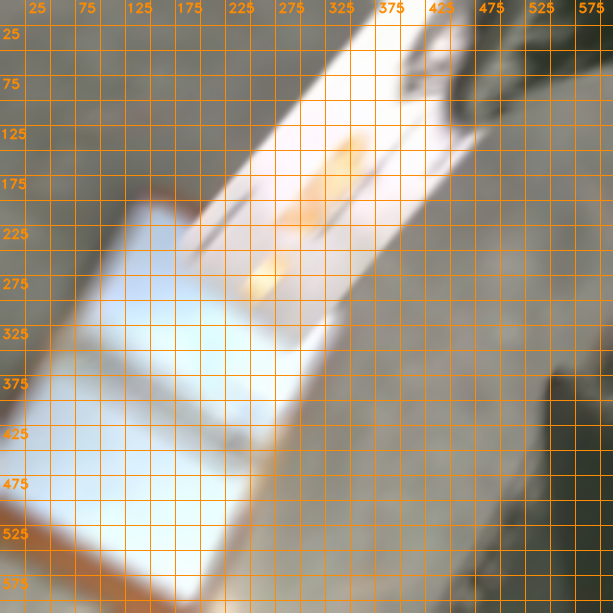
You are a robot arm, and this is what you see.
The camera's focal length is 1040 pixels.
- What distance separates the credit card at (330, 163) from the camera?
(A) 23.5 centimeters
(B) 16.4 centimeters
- (A) 23.5 centimeters
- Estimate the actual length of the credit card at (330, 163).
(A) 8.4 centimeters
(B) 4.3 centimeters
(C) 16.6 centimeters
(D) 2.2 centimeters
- (A) 8.4 centimeters
